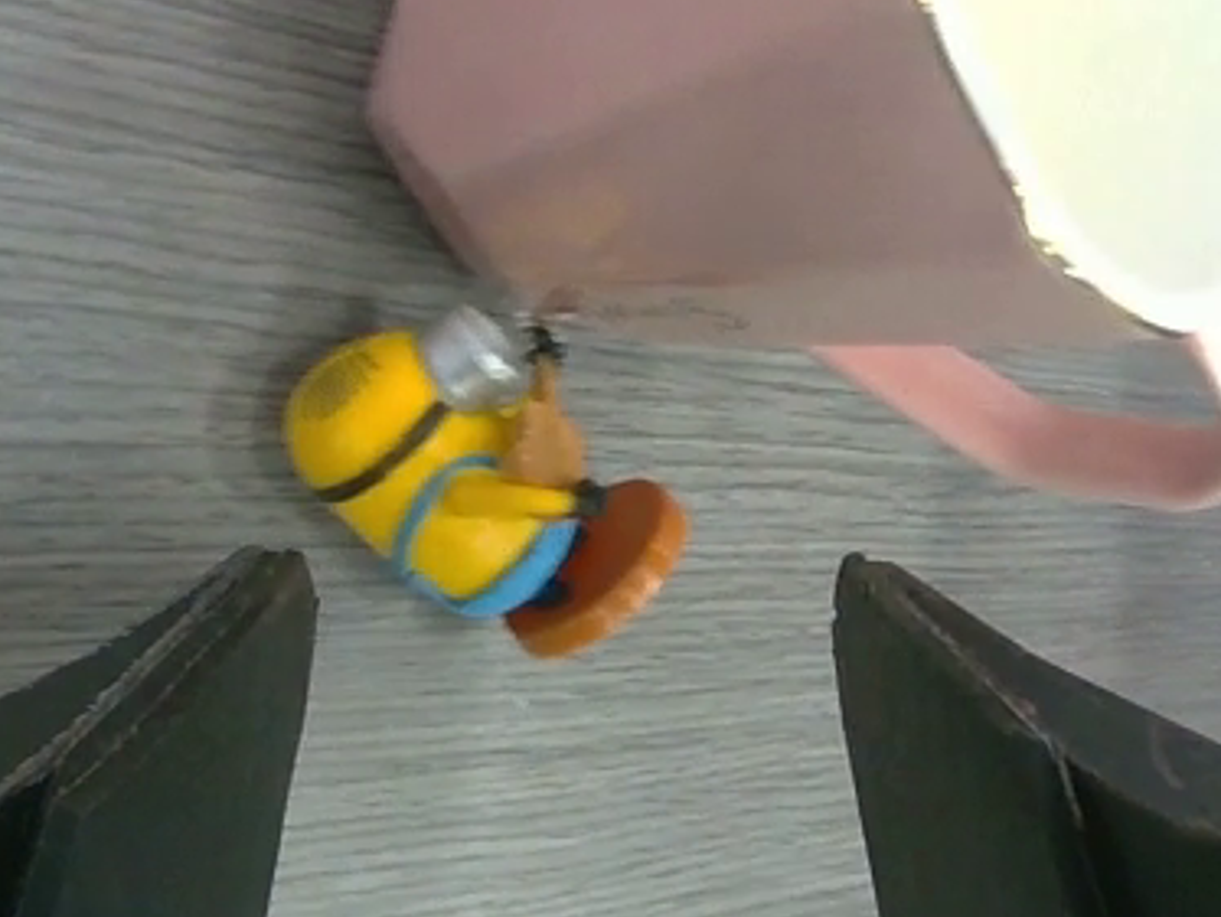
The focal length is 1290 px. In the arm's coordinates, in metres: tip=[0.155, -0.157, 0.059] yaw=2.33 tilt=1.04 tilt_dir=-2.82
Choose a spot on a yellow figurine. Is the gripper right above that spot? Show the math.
Yellow figurine: pixel (439, 438)
Going straight down, the gripper lands at: (461, 579)
Error right in the image ≈ -0.003 m
Error up in the image ≈ 0.018 m
Image right, in the arm's axes = (cos(yaw), sin(yaw)) = (cos(2.33), sin(2.33)) = (-0.688, 0.725)
Image up, in the arm's axes = (-sin(yaw), cos(yaw)) = (-0.725, -0.688)
Move = error right · image right + error up · image up = -0.003 · (-0.688, 0.725) + 0.018 · (-0.725, -0.688) = (-0.011, -0.015) m
Goal = tip + move = (0.155, -0.157) + (-0.011, -0.015) = (0.144, -0.172) m
Distance to move = √((-0.011)² + (-0.015)²) = 0.019 m
Lined up (within 0.02 m)? 0.019 < 0.02, so yes
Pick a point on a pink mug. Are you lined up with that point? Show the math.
Pink mug: pixel (909, 8)
Going straight down, the gripper lands at: (461, 579)
Error right in the image ≈ -0.010 m, ignoring height (the point only appears right of the landing spot because of the viewpoint)
Error up in the image ≈ 0.049 m
Image right, in the arm's axes = (cos(yaw), sin(yaw)) = (cos(2.33), sin(2.33)) = (-0.688, 0.725)
Image up, in the arm's axes = (-sin(yaw), cos(yaw)) = (-0.725, -0.688)
Move = error right · image right + error up · image up = -0.010 · (-0.688, 0.725) + 0.049 · (-0.725, -0.688) = (-0.029, -0.041) m
Goal = tip + move = (0.155, -0.157) + (-0.029, -0.041) = (0.126, -0.198) m
Distance to move = √((-0.029)² + (-0.041)²) = 0.050 m
Lined up (within 0.02 m)? 0.050 ≥ 0.02, so no
